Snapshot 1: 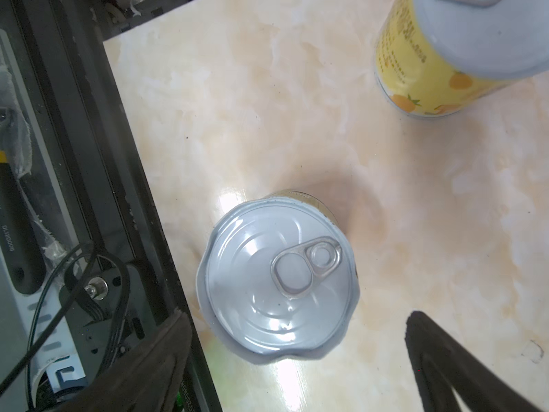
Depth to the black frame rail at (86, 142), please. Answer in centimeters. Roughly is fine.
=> 18 cm
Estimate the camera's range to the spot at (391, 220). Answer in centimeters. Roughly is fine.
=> 15 cm
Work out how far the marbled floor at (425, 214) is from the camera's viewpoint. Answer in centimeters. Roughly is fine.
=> 15 cm
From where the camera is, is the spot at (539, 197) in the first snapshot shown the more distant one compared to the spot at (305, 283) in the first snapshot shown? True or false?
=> true
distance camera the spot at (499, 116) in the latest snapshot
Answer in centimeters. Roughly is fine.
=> 13 cm
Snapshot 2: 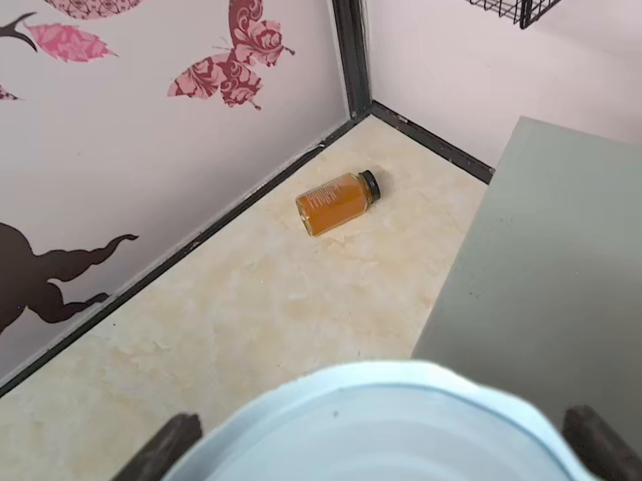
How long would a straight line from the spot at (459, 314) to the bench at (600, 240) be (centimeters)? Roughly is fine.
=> 6 cm
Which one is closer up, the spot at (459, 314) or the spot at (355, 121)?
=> the spot at (459, 314)
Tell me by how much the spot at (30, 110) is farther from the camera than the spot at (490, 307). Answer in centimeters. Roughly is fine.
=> 35 cm
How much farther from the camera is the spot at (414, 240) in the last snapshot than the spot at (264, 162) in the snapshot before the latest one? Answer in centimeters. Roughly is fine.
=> 44 cm
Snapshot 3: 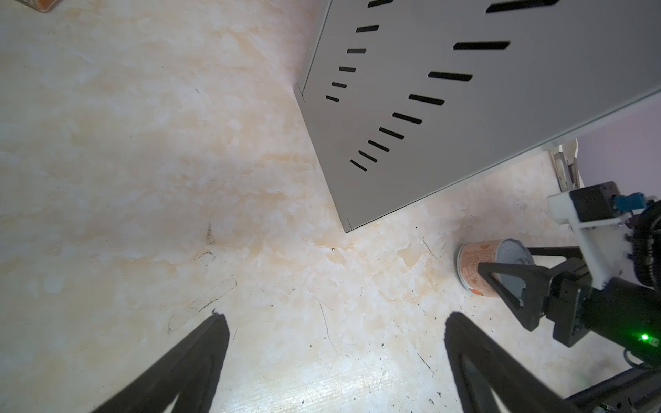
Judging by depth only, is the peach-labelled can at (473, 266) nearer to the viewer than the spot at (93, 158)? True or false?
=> false
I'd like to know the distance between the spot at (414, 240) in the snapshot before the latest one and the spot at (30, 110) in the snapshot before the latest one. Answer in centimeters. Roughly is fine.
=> 44 cm
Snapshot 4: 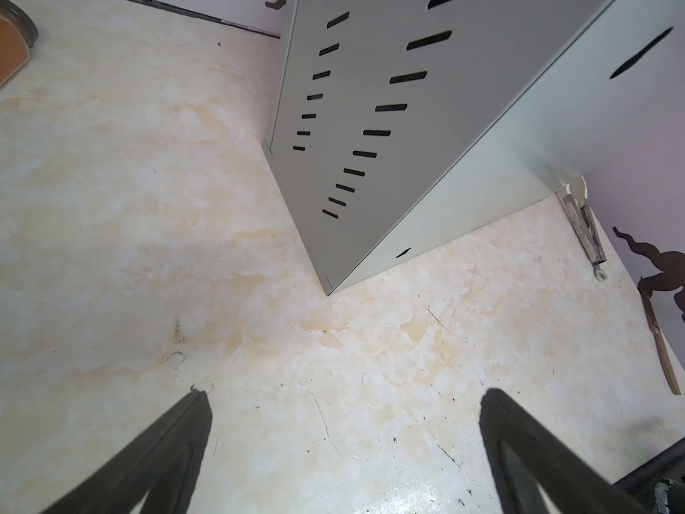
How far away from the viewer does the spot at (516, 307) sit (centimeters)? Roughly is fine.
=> 44 cm
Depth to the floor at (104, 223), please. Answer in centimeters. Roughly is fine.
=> 28 cm
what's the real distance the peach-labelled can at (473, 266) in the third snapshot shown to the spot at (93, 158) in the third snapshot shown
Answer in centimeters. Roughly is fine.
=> 47 cm
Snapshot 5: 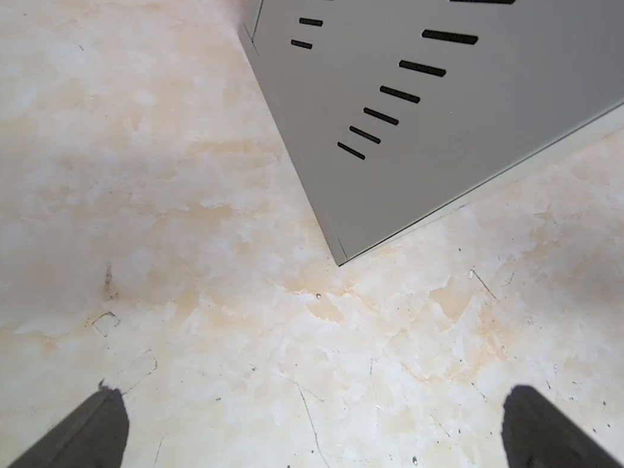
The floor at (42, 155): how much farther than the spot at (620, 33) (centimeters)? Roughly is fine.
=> 16 cm
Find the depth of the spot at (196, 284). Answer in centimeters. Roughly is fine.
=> 28 cm
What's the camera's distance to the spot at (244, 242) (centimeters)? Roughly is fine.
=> 30 cm
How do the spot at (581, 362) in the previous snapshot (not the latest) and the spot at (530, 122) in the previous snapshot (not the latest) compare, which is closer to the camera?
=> the spot at (530, 122) in the previous snapshot (not the latest)
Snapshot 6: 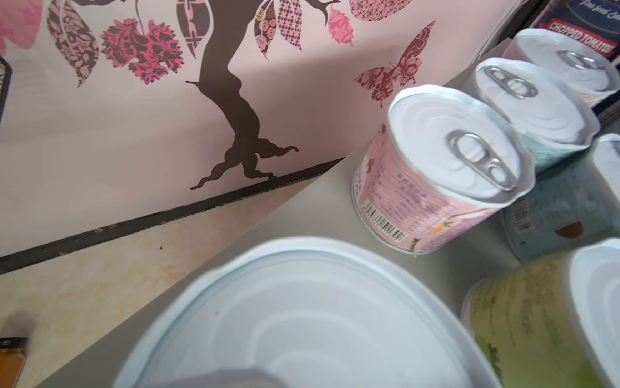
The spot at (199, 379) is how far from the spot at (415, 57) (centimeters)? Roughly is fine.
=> 61 cm
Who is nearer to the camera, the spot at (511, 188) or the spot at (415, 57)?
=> the spot at (511, 188)
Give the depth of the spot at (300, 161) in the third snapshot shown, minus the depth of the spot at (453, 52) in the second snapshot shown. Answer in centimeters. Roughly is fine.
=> -27 cm
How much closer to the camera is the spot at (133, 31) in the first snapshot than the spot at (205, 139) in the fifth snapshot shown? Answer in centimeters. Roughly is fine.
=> 14 cm
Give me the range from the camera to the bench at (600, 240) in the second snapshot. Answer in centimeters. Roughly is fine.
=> 17 cm
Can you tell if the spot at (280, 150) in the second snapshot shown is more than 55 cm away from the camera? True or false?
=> true
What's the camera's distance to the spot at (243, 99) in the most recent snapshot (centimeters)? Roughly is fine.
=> 41 cm
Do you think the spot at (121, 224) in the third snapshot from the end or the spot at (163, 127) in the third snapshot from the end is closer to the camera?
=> the spot at (121, 224) in the third snapshot from the end
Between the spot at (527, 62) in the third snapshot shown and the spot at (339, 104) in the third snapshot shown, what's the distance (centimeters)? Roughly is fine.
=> 17 cm
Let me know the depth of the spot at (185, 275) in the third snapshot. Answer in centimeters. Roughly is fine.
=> 23 cm
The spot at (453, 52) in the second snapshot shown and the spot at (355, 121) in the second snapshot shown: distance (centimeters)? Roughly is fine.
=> 22 cm
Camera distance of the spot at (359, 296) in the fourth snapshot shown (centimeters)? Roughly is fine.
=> 35 cm
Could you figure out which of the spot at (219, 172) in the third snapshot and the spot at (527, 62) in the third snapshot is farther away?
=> the spot at (219, 172) in the third snapshot
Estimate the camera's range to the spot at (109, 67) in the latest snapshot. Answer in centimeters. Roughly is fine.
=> 29 cm
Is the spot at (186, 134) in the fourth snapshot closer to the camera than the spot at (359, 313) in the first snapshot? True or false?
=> false
